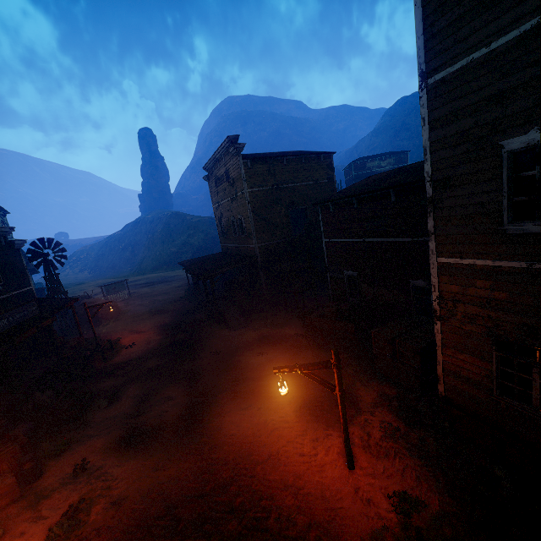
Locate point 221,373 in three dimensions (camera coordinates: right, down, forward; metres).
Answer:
(-2.36, 4.89, 12.89)

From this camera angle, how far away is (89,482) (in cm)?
809

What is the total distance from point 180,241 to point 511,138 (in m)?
63.1

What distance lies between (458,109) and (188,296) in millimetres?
27950

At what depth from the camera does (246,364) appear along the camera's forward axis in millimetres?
13242

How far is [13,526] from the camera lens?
714cm

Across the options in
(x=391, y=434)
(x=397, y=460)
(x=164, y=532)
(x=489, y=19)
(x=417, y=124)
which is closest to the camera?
(x=489, y=19)

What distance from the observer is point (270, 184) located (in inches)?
790

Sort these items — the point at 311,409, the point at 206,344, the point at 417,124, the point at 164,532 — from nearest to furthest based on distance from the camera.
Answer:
the point at 164,532 → the point at 311,409 → the point at 206,344 → the point at 417,124

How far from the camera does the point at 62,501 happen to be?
7.61 meters

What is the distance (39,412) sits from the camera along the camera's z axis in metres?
12.2

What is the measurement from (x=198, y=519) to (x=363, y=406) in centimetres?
578

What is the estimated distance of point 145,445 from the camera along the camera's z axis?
9.15 meters

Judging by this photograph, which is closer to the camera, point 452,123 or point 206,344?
point 452,123

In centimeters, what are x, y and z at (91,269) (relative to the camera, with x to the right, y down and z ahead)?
(-4784, -34, 7238)

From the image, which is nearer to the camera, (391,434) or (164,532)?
(164,532)

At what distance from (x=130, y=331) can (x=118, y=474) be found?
14.7 metres

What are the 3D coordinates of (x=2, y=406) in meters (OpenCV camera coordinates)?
(-11.27, 5.70, 11.36)

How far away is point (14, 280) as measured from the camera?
16359 mm

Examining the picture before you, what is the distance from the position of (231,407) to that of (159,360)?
23.0 ft

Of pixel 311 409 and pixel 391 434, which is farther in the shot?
pixel 311 409

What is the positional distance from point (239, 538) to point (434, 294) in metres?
7.29

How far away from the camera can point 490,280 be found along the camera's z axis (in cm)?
575
